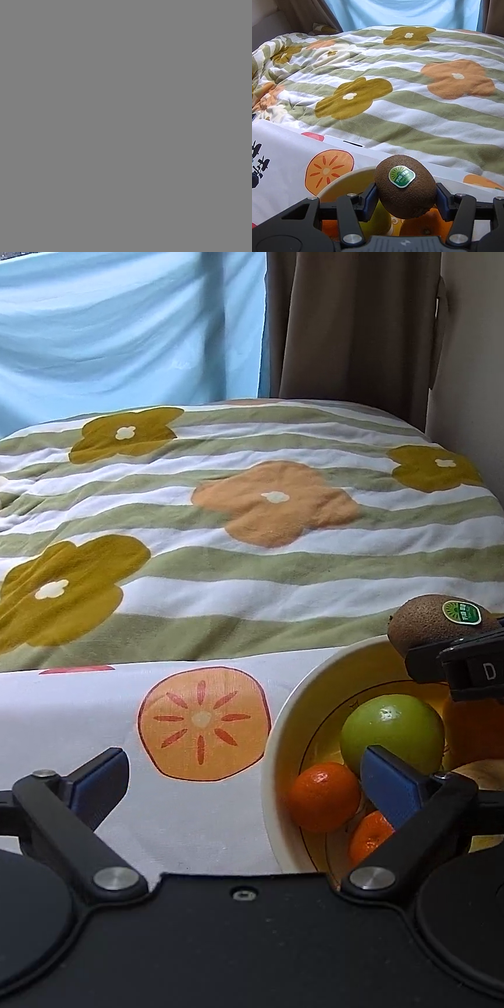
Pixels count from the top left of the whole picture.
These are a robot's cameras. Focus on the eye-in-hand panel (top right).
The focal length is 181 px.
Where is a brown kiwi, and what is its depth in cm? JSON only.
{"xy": [406, 186], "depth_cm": 12.1}
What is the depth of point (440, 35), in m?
0.836
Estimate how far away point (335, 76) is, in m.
0.773
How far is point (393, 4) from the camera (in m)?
1.092
